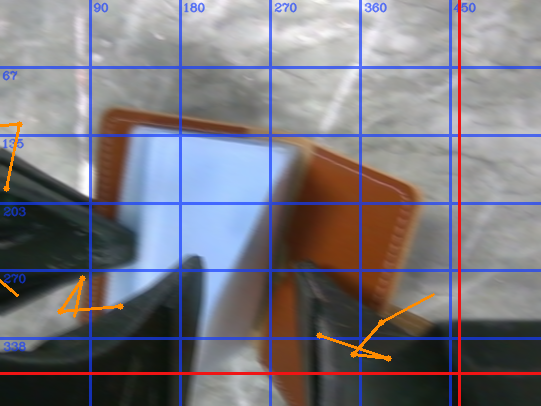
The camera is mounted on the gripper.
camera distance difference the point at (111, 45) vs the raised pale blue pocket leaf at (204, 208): 0.046 m
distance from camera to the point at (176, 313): 0.102 m
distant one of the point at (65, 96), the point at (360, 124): the point at (65, 96)
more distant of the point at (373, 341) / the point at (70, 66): the point at (70, 66)
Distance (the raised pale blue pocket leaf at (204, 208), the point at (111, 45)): 0.105 m
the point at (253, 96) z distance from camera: 0.191 m
